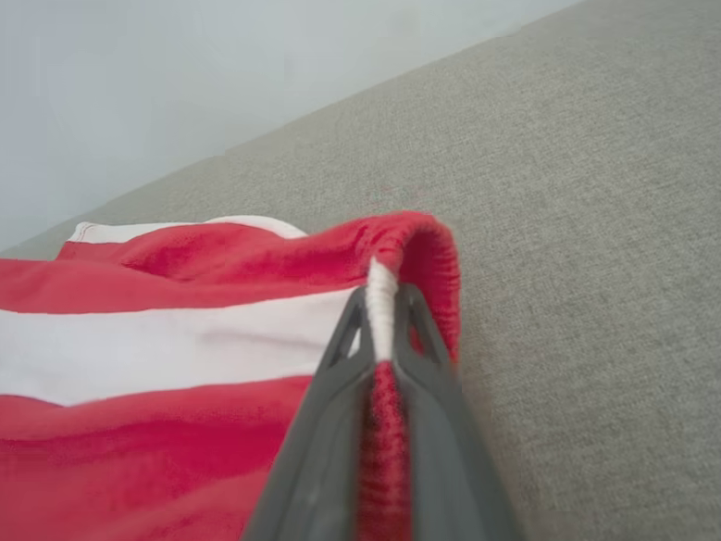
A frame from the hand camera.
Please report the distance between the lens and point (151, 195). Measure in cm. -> 33.5
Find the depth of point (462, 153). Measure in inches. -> 8.4
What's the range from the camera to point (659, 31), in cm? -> 23.8
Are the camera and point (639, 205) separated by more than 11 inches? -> No
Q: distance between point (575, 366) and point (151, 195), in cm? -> 30.7
